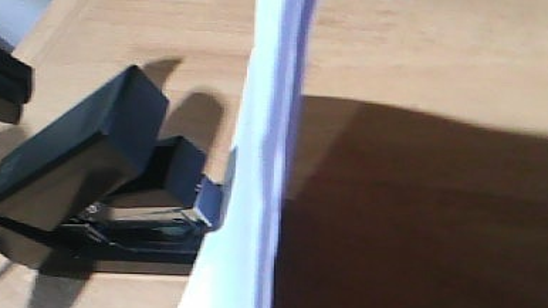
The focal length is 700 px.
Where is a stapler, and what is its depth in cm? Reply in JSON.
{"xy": [91, 196], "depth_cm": 25.4}
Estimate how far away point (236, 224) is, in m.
0.13
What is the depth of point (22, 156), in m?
0.28
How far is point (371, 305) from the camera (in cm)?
24.5
